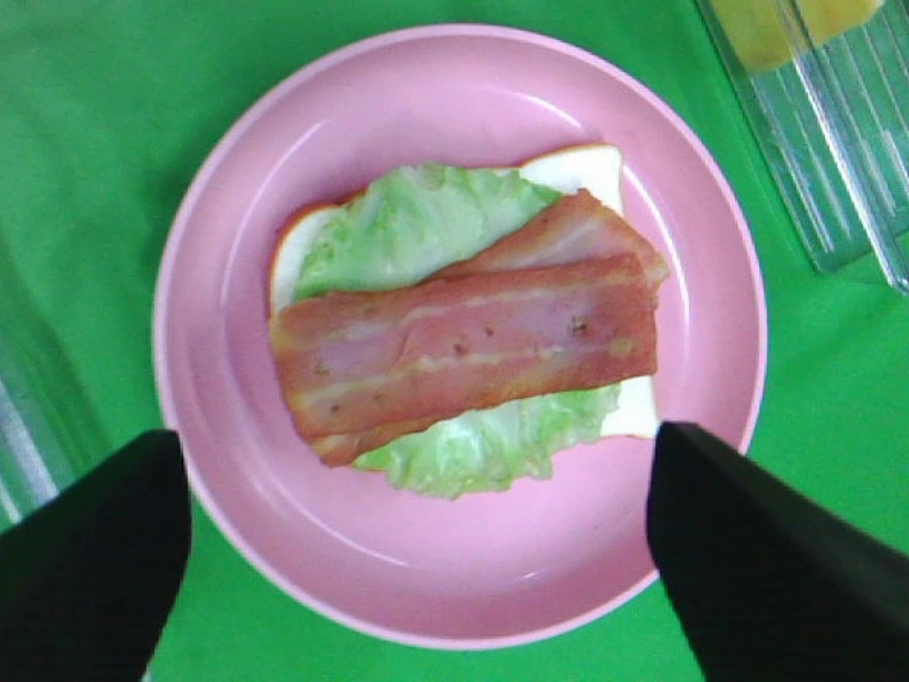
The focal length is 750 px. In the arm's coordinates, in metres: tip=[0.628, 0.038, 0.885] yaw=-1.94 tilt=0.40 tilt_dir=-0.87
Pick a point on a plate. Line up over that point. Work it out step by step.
Plate: at (483, 571)
Spot straight below the gripper: (332, 375)
Offset right in the picture ≈ 0.057 m
Offset up in the picture ≈ -0.073 m
Picture right, in the arm's axes = (cos(yaw), sin(yaw)) = (cos(-1.94), sin(-1.94)) = (-0.361, -0.933)
Picture up, in the arm's axes = (-sin(yaw), cos(yaw)) = (0.933, -0.361)
Move = offset right × picture right + offset up × picture up = 0.057 × (-0.361, -0.933) + (-0.073) × (0.933, -0.361) = (-0.089, -0.027) m
New position = tip + move = (0.628, 0.038) + (-0.089, -0.027) = (0.539, 0.011) m
Distance to move = √((-0.089)² + (-0.027)²) = 0.093 m
Lined up already (within 0.02 m)? 0.093 ≥ 0.02, so no
